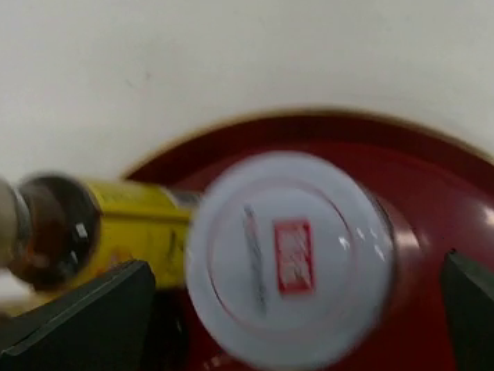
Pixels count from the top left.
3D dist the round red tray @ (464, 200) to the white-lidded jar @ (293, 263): 109 mm
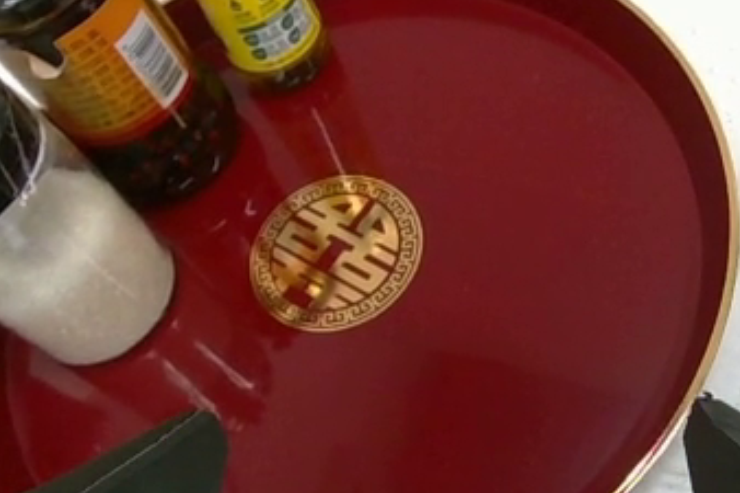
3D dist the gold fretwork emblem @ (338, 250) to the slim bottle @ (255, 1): 103 mm
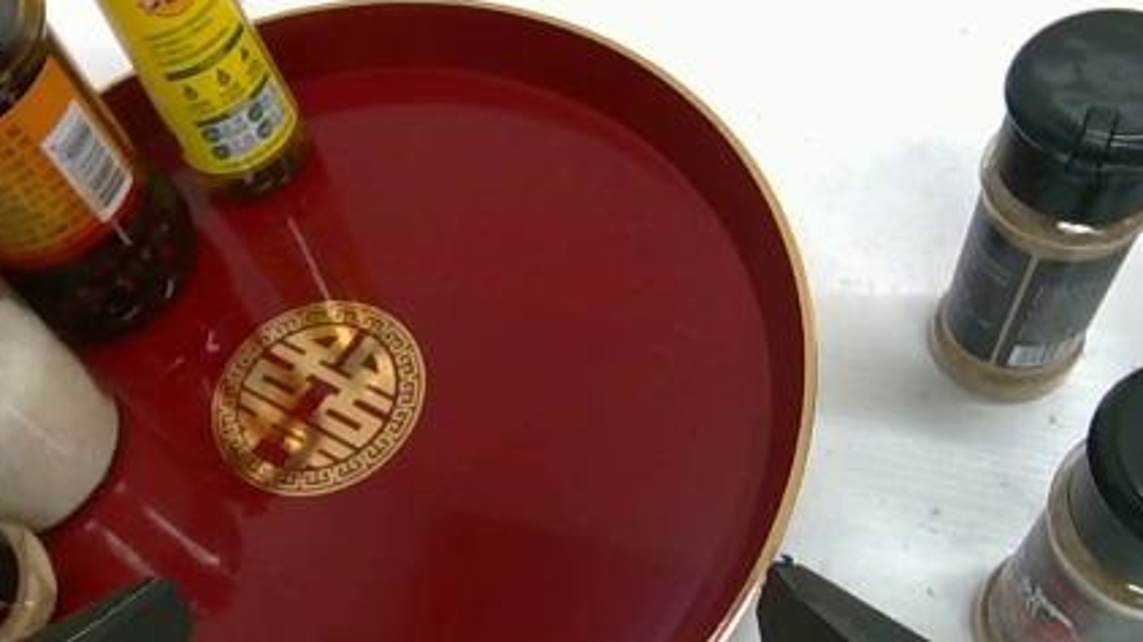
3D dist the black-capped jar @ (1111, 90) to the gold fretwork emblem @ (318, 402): 226 mm
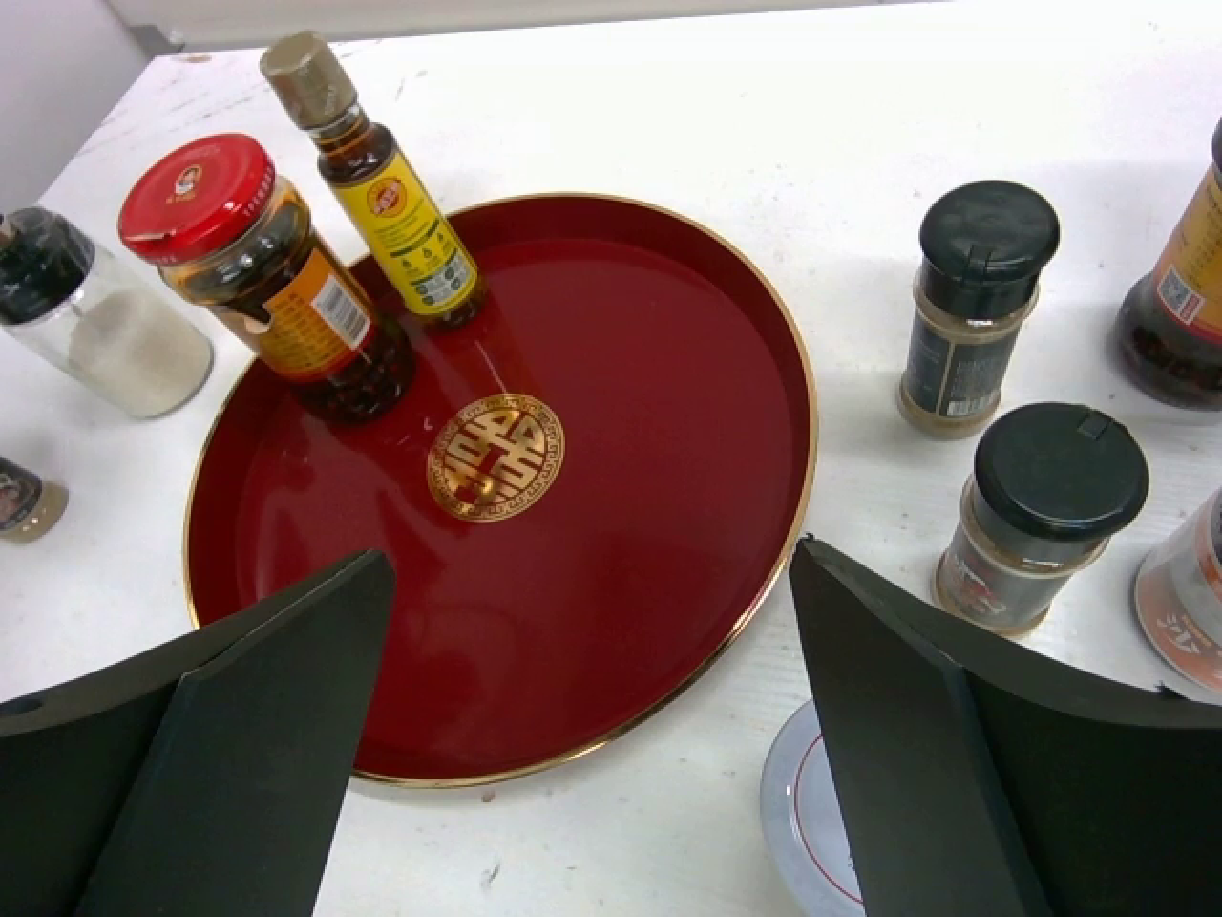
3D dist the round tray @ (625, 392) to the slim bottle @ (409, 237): 125 mm
